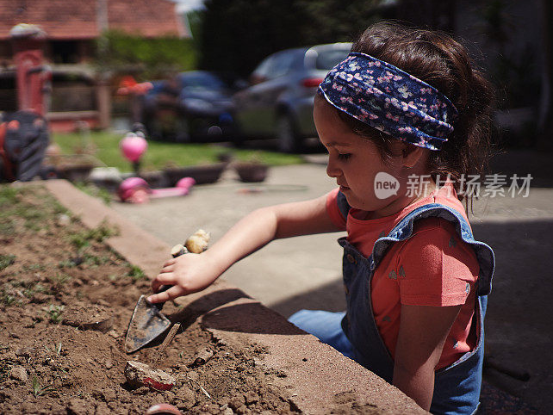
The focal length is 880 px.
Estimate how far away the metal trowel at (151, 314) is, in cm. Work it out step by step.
Edge pixels: (191, 235), (135, 351)
True size ≈ 12.6 cm
Size in the image = √((191 − 135)² + (351 − 235)²) = 129 px
Distance from the camera = focal length × true size / size in the image = 880 × 12.6 / 129 = 86.0 cm
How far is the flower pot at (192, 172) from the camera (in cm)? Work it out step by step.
Edge pixels: (164, 175), (225, 169)
True size ≈ 31.4 cm
Size in the image = √((225 − 164)² + (175 − 169)²) = 61 px
Distance from the camera = focal length × true size / size in the image = 880 × 31.4 / 61 = 453.0 cm
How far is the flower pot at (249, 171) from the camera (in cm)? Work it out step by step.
Edge pixels: (235, 170), (269, 170)
True size ≈ 18.1 cm
Size in the image = 269 − 235 = 34 px
Distance from the camera = focal length × true size / size in the image = 880 × 18.1 / 34 = 468.5 cm
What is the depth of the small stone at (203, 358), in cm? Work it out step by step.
Edge pixels: (193, 366), (210, 348)
True size ≈ 2.3 cm
Size in the image = √((210 − 193)² + (366 − 348)²) = 25 px
Distance from the camera = focal length × true size / size in the image = 880 × 2.3 / 25 = 81.0 cm
